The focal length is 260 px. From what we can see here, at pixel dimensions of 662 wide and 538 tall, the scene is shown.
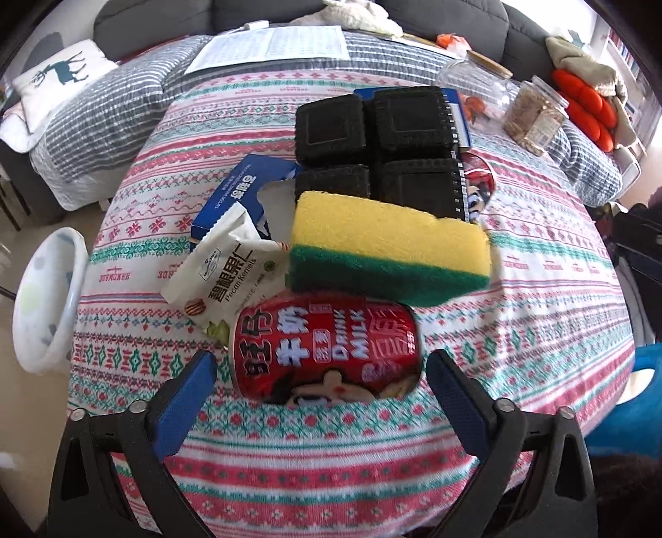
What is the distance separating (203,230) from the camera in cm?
16.6

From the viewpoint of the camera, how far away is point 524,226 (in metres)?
0.215

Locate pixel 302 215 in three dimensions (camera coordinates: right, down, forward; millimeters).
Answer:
(-8, -23, 91)

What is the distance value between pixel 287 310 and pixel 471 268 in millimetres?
79

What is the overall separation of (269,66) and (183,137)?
0.221 m

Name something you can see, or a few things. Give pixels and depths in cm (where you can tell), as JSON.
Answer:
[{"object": "white pecan wrapper", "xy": [227, 272], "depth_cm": 14.6}, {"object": "deer pillow", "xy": [57, 78]}, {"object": "black plastic tray", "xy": [376, 140], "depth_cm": 13.5}, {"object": "yellow-green sponge", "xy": [389, 252], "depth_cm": 9.1}, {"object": "striped blanket", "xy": [103, 116]}, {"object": "white bin", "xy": [45, 298]}]

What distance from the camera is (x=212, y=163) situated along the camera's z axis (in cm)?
22.4

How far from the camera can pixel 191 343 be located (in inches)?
5.77

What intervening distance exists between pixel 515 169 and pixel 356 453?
0.401 m

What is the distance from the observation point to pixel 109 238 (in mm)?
180

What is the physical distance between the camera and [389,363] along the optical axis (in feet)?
0.330

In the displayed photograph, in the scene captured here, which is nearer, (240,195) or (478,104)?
(240,195)

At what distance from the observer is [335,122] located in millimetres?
137

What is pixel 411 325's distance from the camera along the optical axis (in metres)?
0.108

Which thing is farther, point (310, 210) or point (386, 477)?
point (386, 477)

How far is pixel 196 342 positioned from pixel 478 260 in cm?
16.6

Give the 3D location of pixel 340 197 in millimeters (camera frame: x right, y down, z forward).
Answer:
(6, -32, 96)

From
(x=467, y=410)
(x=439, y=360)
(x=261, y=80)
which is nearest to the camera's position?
(x=467, y=410)
